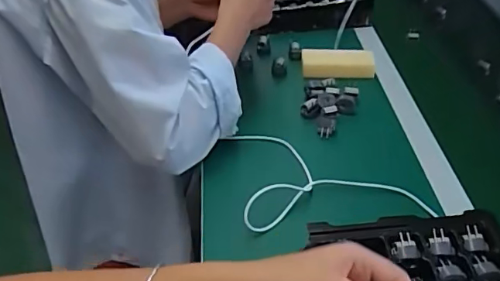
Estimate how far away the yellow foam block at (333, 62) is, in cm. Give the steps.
Edges: (301, 64), (374, 64)
True span ≈ 12.2 cm
Apparent span = 374 − 301 = 73 px
Focal length ≈ 490 px
Depth = focal length × true span / apparent span = 490 × 12.2 / 73 = 81.9 cm
